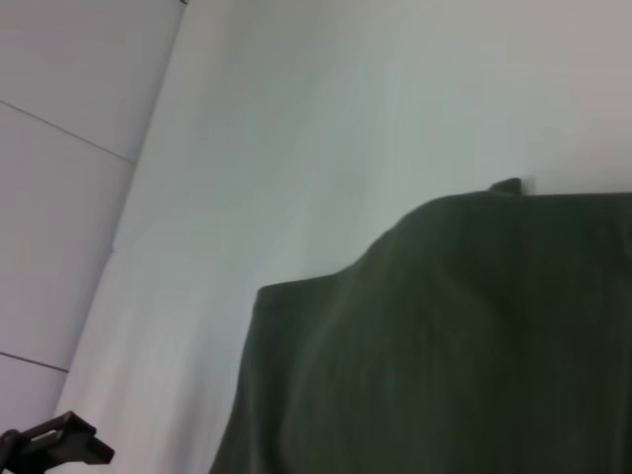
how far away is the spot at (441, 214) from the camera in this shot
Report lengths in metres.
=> 0.265
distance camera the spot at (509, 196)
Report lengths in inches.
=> 10.4
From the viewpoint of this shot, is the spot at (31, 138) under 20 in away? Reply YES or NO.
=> NO.
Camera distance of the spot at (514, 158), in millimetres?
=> 308
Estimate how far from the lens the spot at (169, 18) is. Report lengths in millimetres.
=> 1230
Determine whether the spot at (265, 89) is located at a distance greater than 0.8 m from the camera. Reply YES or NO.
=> NO.
